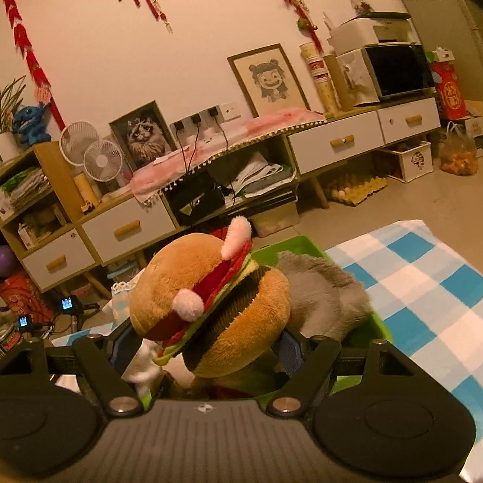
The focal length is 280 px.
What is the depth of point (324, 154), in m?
1.011
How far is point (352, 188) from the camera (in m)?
1.149
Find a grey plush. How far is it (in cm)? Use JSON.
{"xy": [329, 302], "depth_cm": 18.6}
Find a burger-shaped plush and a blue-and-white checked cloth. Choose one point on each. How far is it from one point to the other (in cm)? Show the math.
Burger-shaped plush: pixel (203, 302), depth: about 10.0 cm
Blue-and-white checked cloth: pixel (438, 307), depth: about 20.8 cm
Difference in the image plane: about 24.8 cm
Depth difference = 20.8 - 10.0 = 10.8 cm
Distance = sqrt(difference in the image plane^2 + depth difference^2) = sqrt(24.8^2 + 10.8^2) = 27.0 cm
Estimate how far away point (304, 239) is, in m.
0.317
